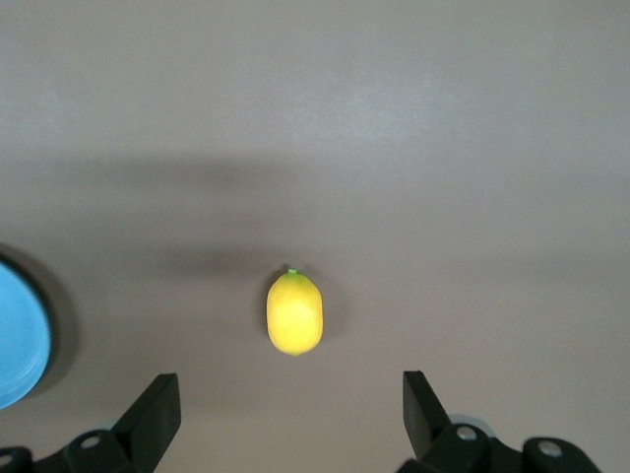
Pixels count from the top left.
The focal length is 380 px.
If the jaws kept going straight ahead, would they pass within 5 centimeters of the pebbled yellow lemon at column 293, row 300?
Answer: Yes
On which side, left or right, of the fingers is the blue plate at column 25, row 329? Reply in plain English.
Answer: In this image, the blue plate at column 25, row 329 sits on the gripper's left.
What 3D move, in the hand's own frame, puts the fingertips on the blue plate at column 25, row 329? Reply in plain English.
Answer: The fingertips will meet the blue plate at column 25, row 329 after a gripper-frame move of 30.4 centimeters left, 6.8 centimeters down and 24.2 centimeters forward.
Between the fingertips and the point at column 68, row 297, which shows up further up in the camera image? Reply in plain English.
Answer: In the camera image, the point at column 68, row 297 appears further up.
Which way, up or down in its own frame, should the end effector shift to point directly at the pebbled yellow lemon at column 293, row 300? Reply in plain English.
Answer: For pointing at the pebbled yellow lemon at column 293, row 300, the required vertical shift in the gripper's own frame is down.
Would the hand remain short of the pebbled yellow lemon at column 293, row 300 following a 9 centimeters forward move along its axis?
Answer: Yes
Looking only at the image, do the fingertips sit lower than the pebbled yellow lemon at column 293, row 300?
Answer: Yes.
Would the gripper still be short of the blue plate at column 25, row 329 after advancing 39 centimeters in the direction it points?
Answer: No
